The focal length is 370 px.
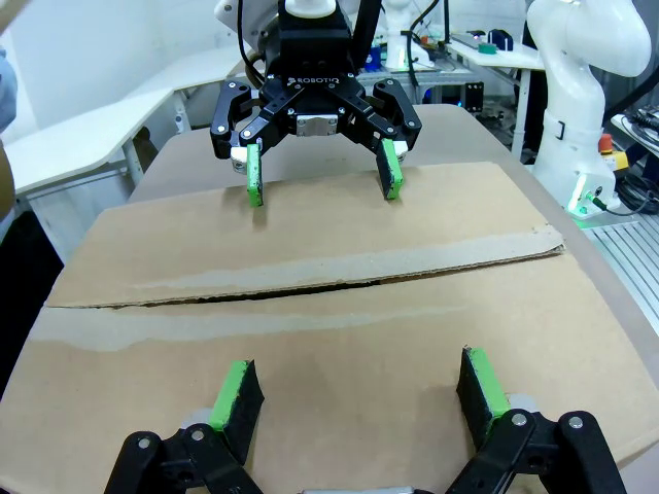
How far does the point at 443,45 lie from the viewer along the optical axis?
208.9 centimetres

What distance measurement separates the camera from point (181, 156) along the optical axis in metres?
0.600

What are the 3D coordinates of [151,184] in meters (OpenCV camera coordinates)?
(-0.259, -0.108, 0.526)

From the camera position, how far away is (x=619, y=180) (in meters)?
0.612

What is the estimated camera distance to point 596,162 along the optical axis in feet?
1.777

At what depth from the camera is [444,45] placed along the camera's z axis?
2.073m

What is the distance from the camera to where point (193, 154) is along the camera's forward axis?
0.604m

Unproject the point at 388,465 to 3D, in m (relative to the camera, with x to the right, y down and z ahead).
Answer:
(0.026, 0.081, 0.127)

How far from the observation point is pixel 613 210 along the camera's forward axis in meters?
0.541

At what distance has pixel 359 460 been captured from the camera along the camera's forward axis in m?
0.129

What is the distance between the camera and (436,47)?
208.5 cm
